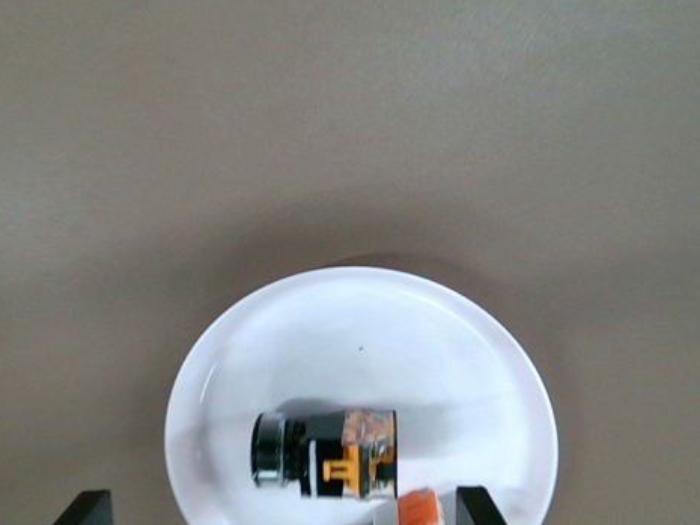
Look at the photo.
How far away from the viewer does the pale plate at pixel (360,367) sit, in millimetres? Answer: 281 mm.
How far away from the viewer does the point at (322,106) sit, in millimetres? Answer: 262 mm.
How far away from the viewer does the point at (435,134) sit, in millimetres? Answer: 261 mm.
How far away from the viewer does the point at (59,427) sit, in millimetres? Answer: 302 mm.
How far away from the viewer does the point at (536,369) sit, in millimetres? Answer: 278 mm.
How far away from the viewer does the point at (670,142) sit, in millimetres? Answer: 256 mm.
